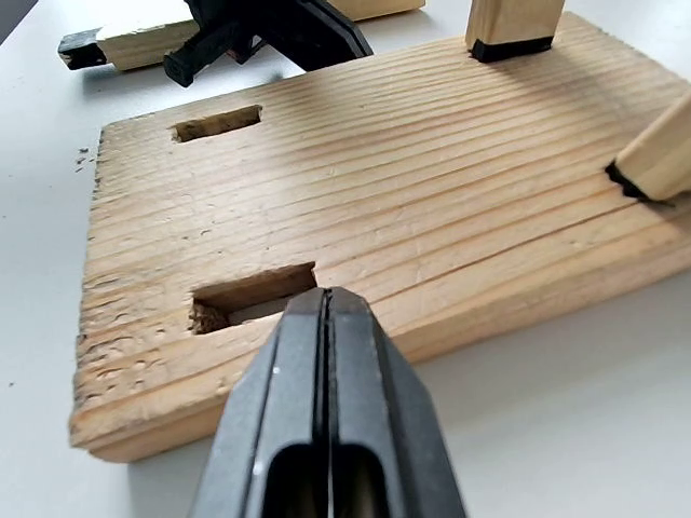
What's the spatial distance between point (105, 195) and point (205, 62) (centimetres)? Roughly 9.8 cm.
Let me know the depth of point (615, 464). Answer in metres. The depth is 0.082 m.
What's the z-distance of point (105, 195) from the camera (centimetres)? Around 12.3 cm.
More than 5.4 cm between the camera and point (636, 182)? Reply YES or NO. YES
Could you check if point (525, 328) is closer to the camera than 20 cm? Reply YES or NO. YES
